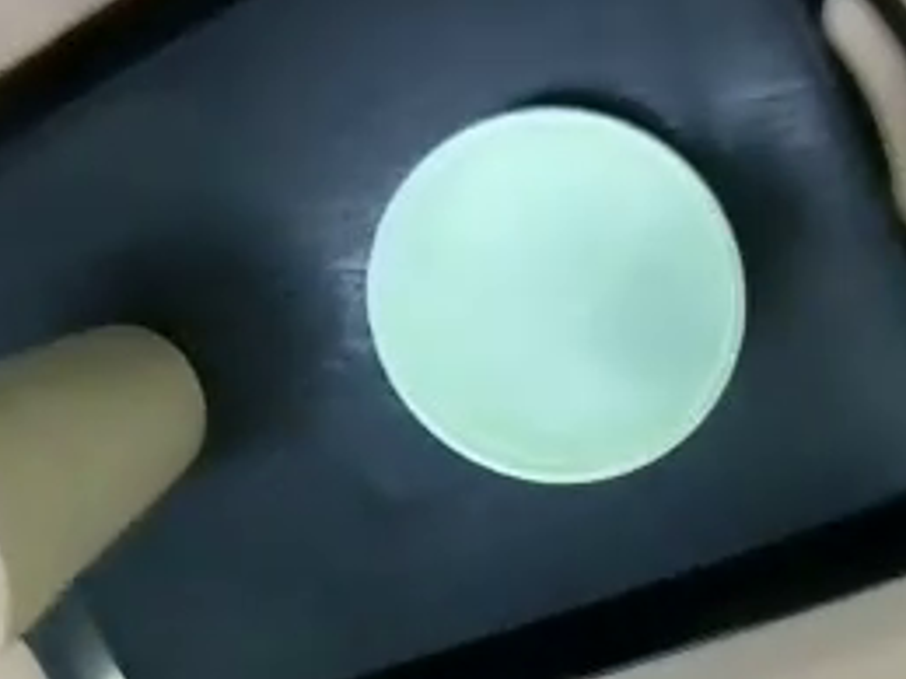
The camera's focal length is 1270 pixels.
- So how far away from us is the black handled plastic tray at [344, 85] in this picture? Use a full sentence.
- The black handled plastic tray at [344, 85] lies at roughly 16.6 inches from the camera.
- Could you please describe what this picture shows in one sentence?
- A round, pale mint-green dish-like object sits on a dark tray, with a rounded beige object reaching in from the left edge.
- How wide is the round mint-green bowl at [550, 295] from the gripper's point of view? Use a full sentence.
- The round mint-green bowl at [550, 295] measures 4.5 inches across.
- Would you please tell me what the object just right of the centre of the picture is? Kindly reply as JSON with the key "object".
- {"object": "round mint-green bowl or dish"}
